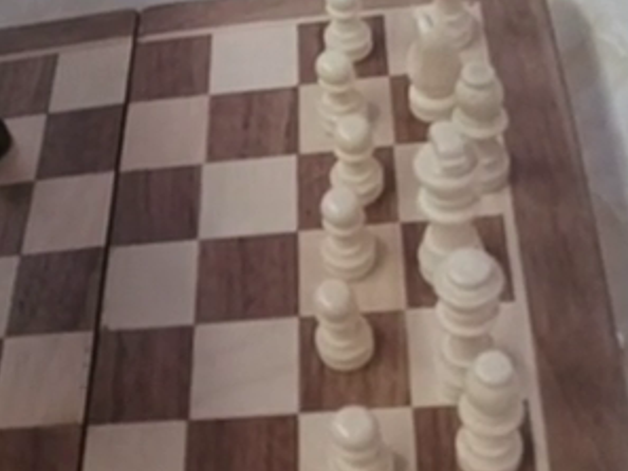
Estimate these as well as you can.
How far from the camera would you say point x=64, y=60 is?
about 380 mm
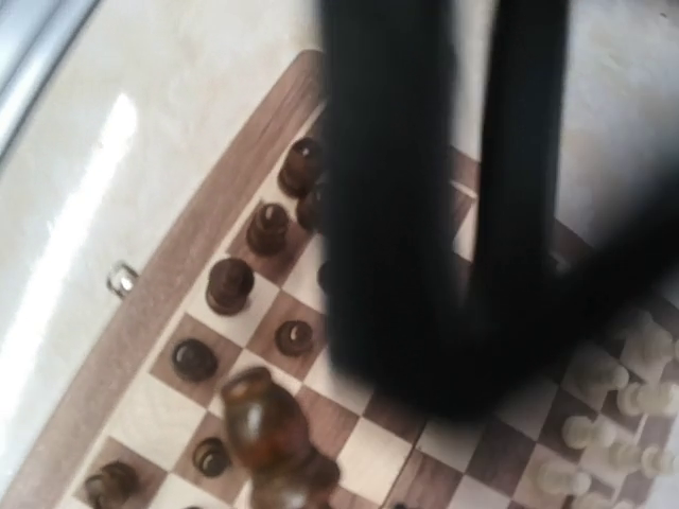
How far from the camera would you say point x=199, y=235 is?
about 236 mm
